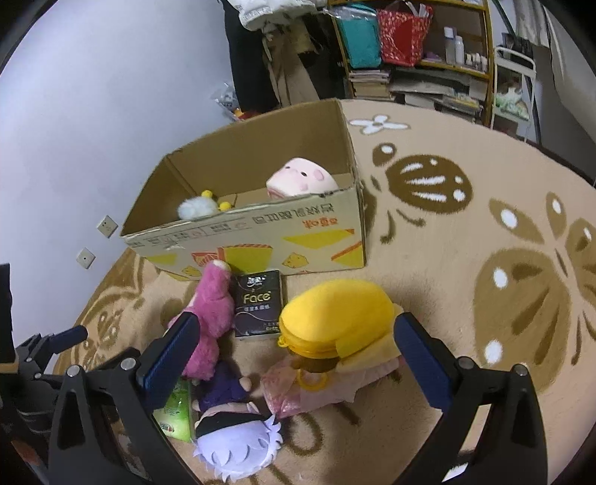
> Compute the depth of the spot at pixel (x=298, y=390) in camera coordinates.
Approx. 0.153 m
> Would the spot at pixel (x=133, y=272) be farther from the viewpoint than the spot at pixel (x=185, y=364)? (yes/no)
Yes
> In this picture, how far from the camera is the spot at pixel (x=265, y=240)?
Approx. 0.181 m
> Say how far the spot at pixel (x=185, y=364) is from the spot at pixel (x=265, y=240).
Approx. 0.116 m
